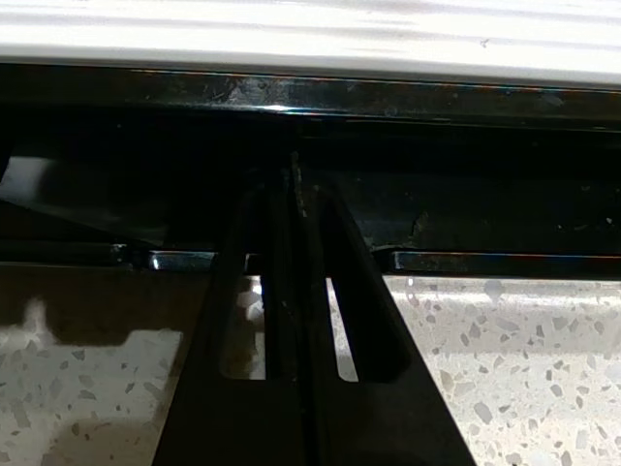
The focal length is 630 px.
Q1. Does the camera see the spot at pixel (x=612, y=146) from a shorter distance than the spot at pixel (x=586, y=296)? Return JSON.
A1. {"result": true}

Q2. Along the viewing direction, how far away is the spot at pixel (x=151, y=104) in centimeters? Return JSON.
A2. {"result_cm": 10.4}

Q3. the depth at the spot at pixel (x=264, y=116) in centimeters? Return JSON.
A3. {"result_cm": 10.5}

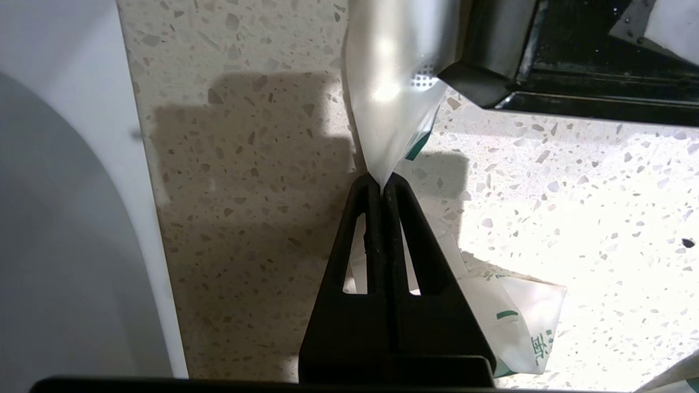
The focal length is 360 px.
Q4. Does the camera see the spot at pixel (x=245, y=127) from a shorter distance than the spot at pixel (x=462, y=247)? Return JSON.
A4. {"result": true}

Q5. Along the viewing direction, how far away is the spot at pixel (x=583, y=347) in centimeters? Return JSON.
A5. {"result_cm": 17.6}

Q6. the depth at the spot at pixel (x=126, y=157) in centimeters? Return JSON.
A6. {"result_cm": 13.3}

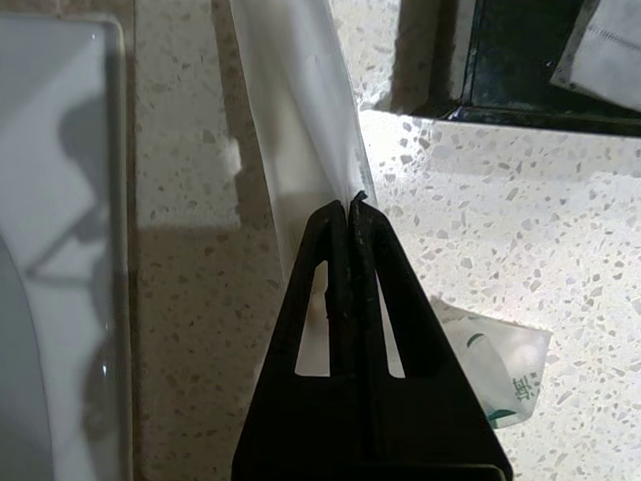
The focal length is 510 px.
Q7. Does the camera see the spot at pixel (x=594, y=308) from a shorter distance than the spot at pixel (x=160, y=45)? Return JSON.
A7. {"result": false}

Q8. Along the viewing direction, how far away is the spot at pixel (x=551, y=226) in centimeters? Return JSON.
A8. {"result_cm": 20.8}

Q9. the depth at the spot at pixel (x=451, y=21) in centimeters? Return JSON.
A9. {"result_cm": 17.1}

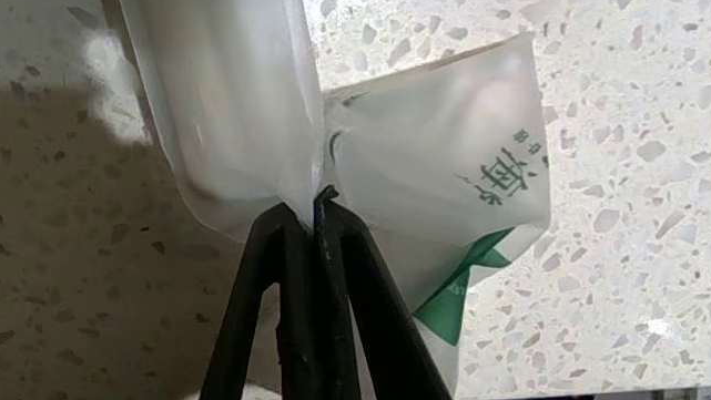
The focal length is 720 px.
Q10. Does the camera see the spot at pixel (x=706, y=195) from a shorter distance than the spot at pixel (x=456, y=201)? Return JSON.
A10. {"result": false}

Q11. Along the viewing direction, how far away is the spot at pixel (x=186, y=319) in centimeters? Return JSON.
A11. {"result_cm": 15.9}

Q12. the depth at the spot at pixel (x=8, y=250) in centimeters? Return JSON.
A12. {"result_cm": 14.5}

